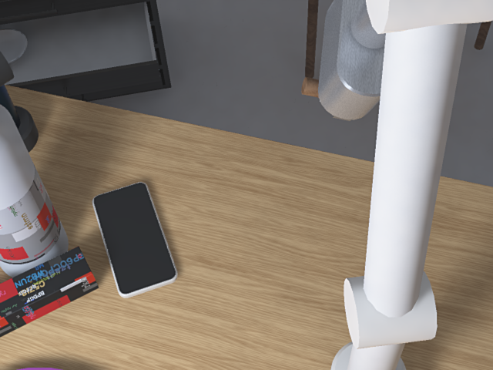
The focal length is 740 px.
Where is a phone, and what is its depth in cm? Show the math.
Location: (134, 240)
Endpoints: (105, 248), (162, 229)
Size in pixels = sqrt((162 - 105)^2 + (248 - 229)^2) = 60 px
Real size: about 7.3 cm
Distance = focal length * real size / size in pixels = 740 * 7.3 / 60 = 90.0 cm
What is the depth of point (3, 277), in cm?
89.7
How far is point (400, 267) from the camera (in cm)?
56.7
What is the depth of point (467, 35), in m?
2.304
